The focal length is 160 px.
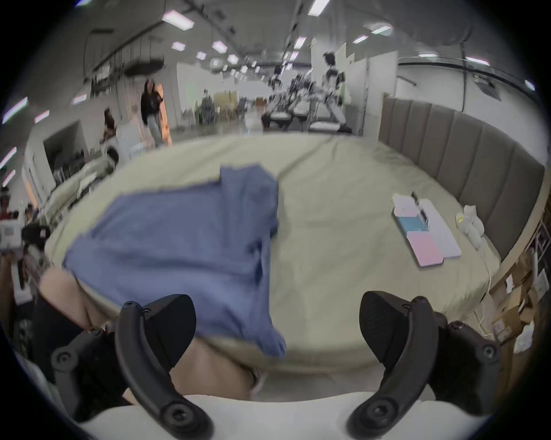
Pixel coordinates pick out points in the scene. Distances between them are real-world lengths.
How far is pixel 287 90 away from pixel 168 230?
402.0 centimetres

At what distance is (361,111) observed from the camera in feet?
8.54

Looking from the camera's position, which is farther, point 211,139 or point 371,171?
point 211,139

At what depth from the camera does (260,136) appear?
3.138 ft

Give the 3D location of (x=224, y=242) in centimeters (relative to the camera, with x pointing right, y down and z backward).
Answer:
(-8.8, 3.9, -27.1)

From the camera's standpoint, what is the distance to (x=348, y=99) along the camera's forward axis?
258.5cm

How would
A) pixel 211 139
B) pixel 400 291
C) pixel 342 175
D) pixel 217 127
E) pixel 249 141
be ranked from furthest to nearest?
1. pixel 217 127
2. pixel 211 139
3. pixel 249 141
4. pixel 342 175
5. pixel 400 291

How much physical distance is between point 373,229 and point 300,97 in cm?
527.7

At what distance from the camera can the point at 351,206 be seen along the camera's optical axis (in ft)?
1.18

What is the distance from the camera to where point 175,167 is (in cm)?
62.8

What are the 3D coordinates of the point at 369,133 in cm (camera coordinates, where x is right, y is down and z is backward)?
(184.0, -170.0, -255.8)

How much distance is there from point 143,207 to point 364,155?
889 millimetres

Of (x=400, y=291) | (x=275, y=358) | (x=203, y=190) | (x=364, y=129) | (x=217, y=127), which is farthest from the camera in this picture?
(x=217, y=127)

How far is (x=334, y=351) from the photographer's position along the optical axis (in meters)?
0.15

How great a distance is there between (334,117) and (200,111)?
224.54 inches

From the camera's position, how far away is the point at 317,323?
180 millimetres

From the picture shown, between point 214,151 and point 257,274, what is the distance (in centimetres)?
72.5

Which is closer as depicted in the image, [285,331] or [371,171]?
[285,331]

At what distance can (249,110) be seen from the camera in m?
6.51

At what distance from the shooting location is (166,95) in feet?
15.19

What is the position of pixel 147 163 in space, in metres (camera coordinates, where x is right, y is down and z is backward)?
(-0.819, -0.366, -0.797)

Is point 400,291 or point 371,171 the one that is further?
point 371,171

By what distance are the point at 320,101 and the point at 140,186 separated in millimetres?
3911
